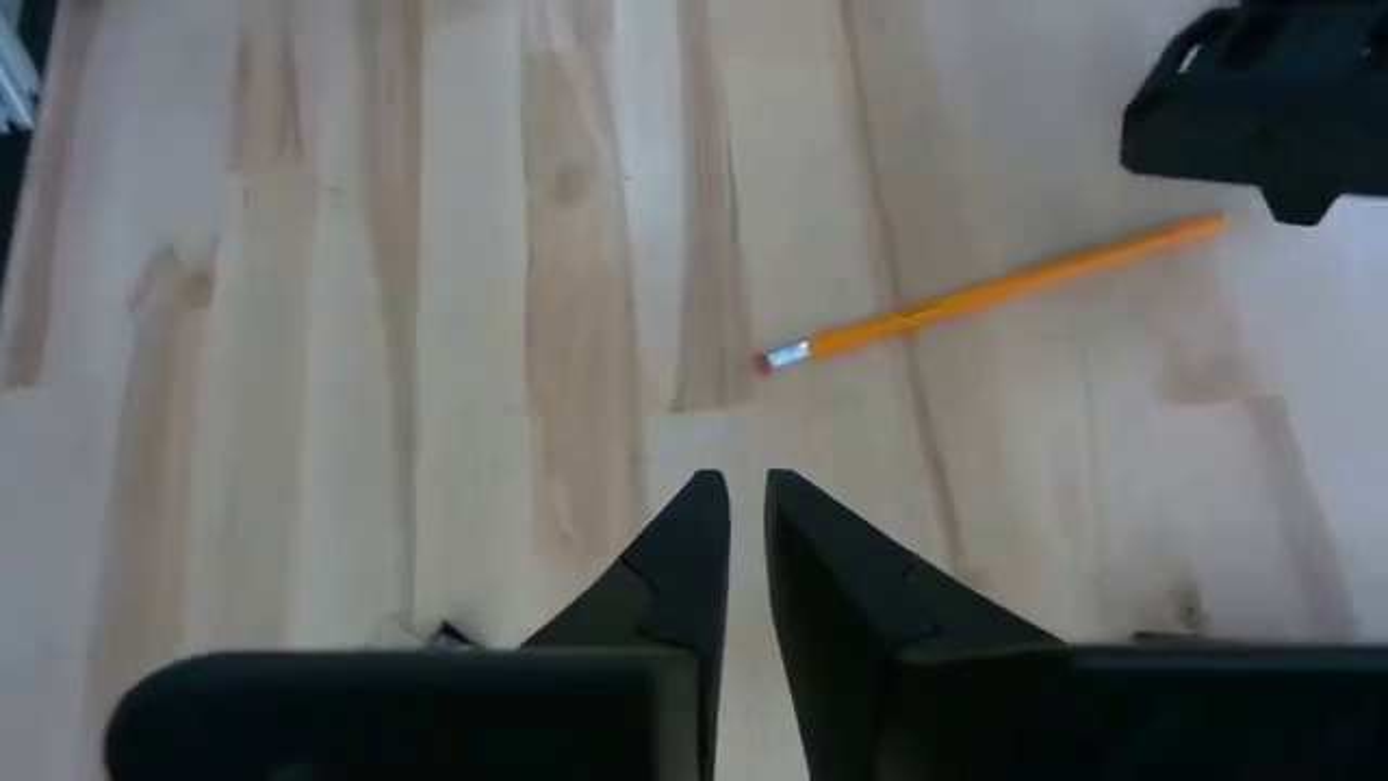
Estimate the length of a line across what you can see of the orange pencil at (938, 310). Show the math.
True span ≈ 18.1 cm
Opposite edges: (757, 368), (1226, 219)
Span in pixels = √((1226 − 757)² + (368 − 219)²) = 492 px
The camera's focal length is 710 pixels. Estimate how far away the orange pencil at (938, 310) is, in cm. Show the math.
Distance = focal length × true span ÷ span in pixels = 710 × 18.1 ÷ 492 = 26.1 cm
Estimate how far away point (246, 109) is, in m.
0.319
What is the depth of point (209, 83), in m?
0.325
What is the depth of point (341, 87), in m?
0.316
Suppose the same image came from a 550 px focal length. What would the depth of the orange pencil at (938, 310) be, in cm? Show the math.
Distance = focal length × true span ÷ span in pixels = 550 × 18.1 ÷ 492 = 20.2 cm
